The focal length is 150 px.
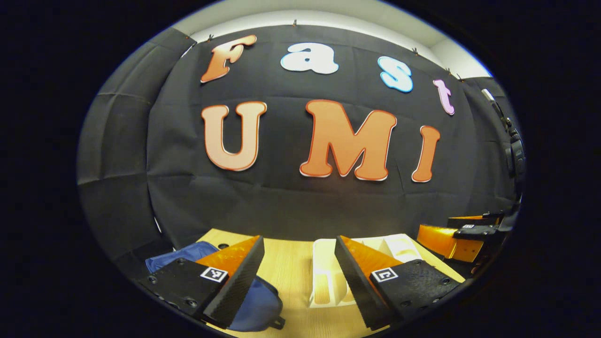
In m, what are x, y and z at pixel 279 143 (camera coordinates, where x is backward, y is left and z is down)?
(-0.536, 0.071, -0.117)

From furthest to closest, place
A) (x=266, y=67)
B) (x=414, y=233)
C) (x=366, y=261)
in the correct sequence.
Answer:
(x=414, y=233), (x=266, y=67), (x=366, y=261)

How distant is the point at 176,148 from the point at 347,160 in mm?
734

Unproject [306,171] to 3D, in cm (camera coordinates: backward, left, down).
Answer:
(-54.7, -2.7, -0.4)

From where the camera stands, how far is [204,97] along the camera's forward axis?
1.615 feet

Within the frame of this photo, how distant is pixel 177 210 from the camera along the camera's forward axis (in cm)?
54.6

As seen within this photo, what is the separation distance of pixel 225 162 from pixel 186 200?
1.072ft

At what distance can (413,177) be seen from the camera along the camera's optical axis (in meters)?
0.527

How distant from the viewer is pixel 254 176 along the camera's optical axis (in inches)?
22.91

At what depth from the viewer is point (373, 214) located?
60.8cm

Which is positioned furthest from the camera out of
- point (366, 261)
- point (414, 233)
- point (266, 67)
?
point (414, 233)

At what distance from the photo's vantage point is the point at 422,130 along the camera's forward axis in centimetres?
45.8

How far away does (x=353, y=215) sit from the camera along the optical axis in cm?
61.3

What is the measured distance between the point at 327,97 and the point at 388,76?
32.0 cm

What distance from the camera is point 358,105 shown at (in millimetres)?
482

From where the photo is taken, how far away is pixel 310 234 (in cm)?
64.9

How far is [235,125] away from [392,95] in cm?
66.3

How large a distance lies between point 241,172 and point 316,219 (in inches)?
15.34

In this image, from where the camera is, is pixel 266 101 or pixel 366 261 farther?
pixel 266 101

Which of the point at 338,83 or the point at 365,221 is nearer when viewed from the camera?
the point at 338,83

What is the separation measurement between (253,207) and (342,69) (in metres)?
0.760

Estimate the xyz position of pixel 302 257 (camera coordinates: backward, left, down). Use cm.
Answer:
(-51.9, -1.3, 39.4)
